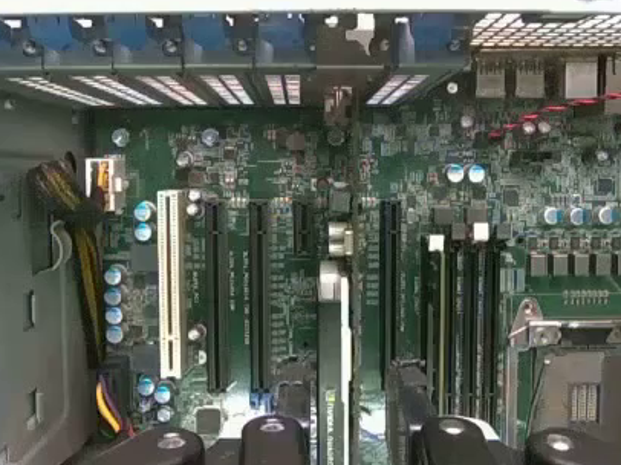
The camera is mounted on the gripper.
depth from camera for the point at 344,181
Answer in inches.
Around 11.0 inches.
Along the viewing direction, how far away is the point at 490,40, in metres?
Around 0.225 metres.
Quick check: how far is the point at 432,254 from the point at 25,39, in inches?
Around 7.0 inches.
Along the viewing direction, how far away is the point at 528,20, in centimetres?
Around 15.0 centimetres.
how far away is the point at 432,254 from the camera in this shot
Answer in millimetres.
Around 263 millimetres.
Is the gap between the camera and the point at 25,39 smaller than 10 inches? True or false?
True.
